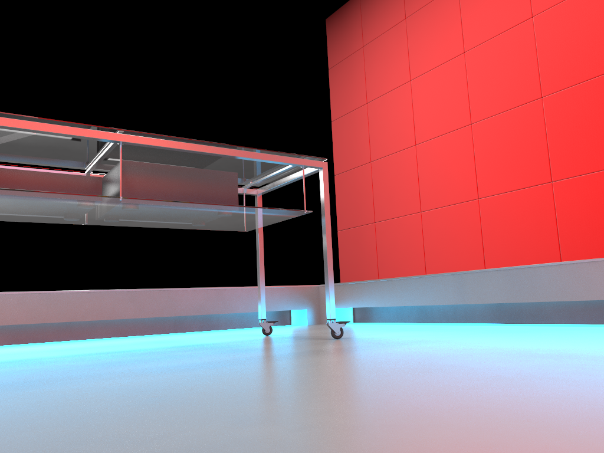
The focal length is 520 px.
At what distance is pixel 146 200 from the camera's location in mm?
1623

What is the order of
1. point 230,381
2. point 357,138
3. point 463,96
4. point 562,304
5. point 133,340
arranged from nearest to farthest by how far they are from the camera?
point 230,381, point 562,304, point 133,340, point 463,96, point 357,138

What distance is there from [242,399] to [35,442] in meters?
0.29

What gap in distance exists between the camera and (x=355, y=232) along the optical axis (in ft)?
14.3

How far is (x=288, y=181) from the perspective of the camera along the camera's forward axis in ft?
7.29

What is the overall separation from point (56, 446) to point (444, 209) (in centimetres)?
330

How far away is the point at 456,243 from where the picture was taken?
3.49m

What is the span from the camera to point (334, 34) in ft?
15.6

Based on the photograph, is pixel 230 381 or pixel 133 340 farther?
pixel 133 340

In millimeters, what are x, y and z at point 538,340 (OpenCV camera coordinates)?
(690, 332, 1529)

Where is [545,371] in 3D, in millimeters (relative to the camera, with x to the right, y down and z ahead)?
(424, 252, 912)

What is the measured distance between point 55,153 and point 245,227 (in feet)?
2.67

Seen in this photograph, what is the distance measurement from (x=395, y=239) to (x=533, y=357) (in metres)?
2.88

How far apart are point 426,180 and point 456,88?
66 centimetres

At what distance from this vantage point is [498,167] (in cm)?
324

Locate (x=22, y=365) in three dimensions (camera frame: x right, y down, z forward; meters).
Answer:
(-0.78, 0.39, 1.45)

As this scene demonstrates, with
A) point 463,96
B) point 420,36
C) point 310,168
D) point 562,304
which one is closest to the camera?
point 310,168

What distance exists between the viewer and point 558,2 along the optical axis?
2959 mm

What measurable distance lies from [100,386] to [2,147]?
1095 mm

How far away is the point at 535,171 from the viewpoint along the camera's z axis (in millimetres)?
3031

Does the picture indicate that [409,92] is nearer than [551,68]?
No

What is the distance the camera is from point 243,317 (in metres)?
3.30

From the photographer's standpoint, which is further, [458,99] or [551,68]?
[458,99]
